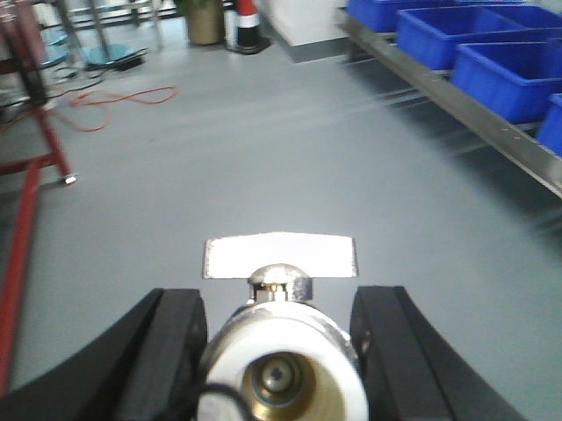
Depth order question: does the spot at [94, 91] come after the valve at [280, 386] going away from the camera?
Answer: Yes
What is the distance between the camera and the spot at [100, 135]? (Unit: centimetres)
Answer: Approximately 208.9 centimetres.
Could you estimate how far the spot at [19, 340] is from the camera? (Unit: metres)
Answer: Depth: 1.300 metres.
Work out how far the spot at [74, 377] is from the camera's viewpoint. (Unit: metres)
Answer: It's 0.079 metres away.
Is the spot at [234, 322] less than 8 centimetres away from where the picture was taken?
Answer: No
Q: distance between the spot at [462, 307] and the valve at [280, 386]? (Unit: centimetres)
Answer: My estimate is 141.6 centimetres.
